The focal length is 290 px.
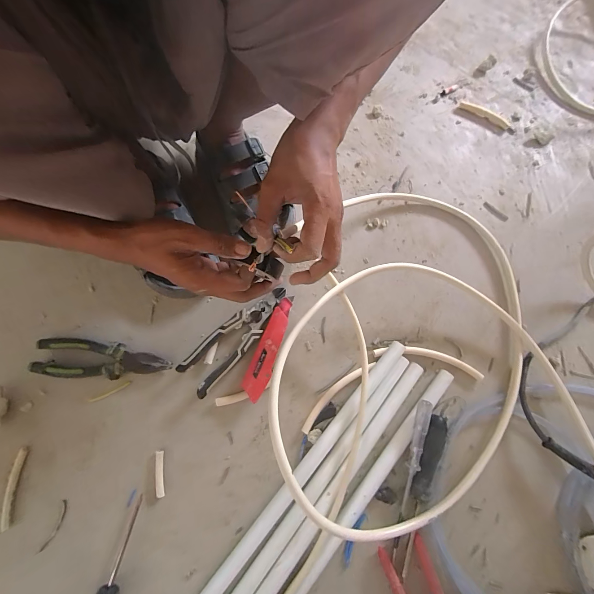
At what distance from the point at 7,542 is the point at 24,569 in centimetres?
3.9

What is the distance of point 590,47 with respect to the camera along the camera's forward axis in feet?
1.970

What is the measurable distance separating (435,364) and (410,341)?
48mm

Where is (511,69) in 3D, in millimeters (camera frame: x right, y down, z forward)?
(435, -460, 582)

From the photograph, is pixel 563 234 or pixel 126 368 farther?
pixel 563 234

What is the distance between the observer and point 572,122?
0.545m

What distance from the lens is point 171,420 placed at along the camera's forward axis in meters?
0.396

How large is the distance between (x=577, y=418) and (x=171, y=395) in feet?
1.817

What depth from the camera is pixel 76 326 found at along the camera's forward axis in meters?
0.428

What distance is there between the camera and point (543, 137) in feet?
1.757

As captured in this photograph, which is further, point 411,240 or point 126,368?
point 411,240

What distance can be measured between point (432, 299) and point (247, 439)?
1.137 ft

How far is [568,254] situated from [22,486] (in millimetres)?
869

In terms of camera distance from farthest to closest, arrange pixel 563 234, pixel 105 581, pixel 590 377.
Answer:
pixel 563 234 → pixel 590 377 → pixel 105 581

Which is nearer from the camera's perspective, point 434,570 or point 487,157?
point 434,570

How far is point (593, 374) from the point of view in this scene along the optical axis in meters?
0.423

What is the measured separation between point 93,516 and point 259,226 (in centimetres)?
42.1

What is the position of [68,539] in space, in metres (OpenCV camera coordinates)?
(-0.283, 0.301, 0.356)

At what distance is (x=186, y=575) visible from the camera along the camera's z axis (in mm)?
352

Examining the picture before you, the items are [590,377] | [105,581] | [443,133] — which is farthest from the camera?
[443,133]

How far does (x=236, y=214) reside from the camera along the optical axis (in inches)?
17.35

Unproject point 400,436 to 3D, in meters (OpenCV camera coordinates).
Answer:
(0.138, 0.186, 0.382)

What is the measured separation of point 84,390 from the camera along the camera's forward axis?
40.7 centimetres
